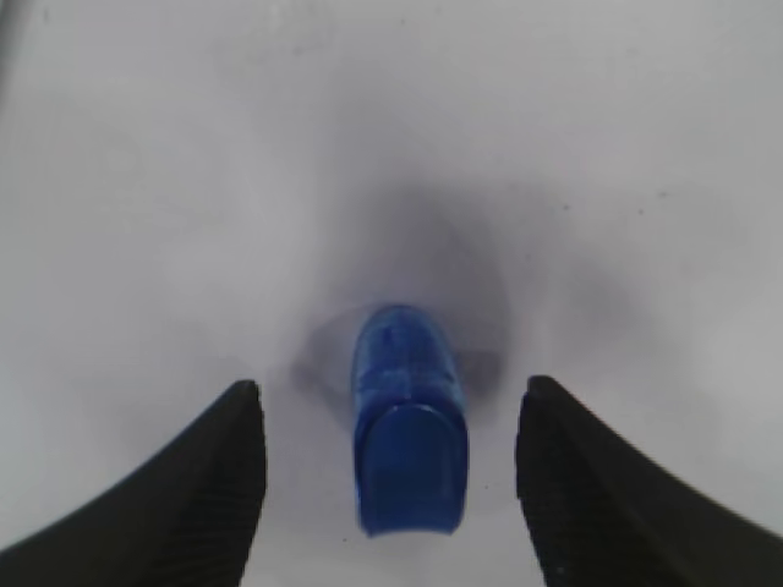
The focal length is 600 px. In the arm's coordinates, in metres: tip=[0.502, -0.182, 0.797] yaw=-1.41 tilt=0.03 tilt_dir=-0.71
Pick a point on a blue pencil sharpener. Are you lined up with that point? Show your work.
Blue pencil sharpener: pixel (408, 416)
Going straight down, the gripper lands at: (388, 397)
Offset right in the image ≈ 0.003 m
Offset up in the image ≈ 0.012 m (measured parallel to the ground, though from here the point appears below the landing spot)
Image right, in the arm's axes = (cos(yaw), sin(yaw)) = (cos(-1.41), sin(-1.41)) = (0.160, -0.987)
Image up, in the arm's axes = (-sin(yaw), cos(yaw)) = (0.987, 0.160)
Move = offset right × image right + offset up × image up = 0.003 × (0.160, -0.987) + 0.012 × (0.987, 0.160) = (0.012, -0.001) m
Goal = tip + move = (0.502, -0.182) + (0.012, -0.001) = (0.514, -0.183) m
Distance to move = √(0.012² + (-0.001)²) = 0.012 m
Lined up (within 0.02 m)? 0.012 < 0.02, so yes
